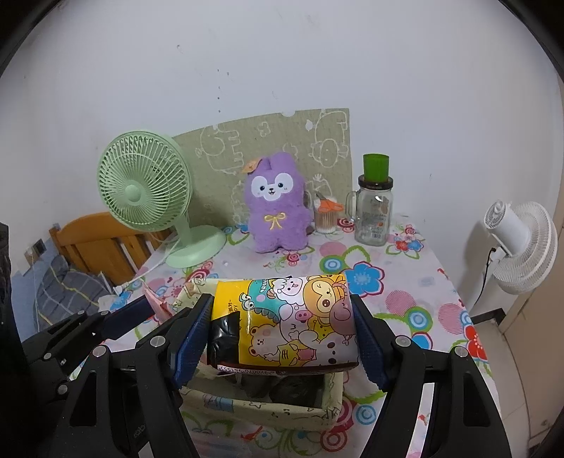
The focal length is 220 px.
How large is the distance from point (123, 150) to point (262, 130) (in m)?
0.307

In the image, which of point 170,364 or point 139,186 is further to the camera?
point 139,186

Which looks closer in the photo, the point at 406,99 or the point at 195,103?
the point at 406,99

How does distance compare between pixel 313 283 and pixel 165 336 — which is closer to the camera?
pixel 165 336

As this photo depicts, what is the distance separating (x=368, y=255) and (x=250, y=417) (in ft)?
1.190

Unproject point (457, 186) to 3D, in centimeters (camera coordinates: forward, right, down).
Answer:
(45.1, 50.6, -15.7)

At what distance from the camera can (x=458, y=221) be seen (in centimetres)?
50.5

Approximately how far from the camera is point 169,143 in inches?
12.12

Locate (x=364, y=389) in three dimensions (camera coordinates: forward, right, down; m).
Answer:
(0.199, 0.099, 0.176)

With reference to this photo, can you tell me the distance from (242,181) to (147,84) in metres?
0.406

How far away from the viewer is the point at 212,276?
16.82 inches

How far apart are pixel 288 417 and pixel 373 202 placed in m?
0.375

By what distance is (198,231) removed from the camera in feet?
1.812

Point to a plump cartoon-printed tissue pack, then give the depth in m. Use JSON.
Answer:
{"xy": [293, 324], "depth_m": 0.095}

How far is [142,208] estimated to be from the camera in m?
0.344

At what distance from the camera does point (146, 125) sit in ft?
1.500

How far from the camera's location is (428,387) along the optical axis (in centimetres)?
17.3

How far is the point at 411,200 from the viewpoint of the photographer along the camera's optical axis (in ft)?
1.649
